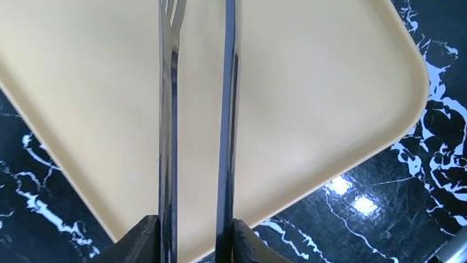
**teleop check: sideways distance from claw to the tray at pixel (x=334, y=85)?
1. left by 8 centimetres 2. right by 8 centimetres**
2

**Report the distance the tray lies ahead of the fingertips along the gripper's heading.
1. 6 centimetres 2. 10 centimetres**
2

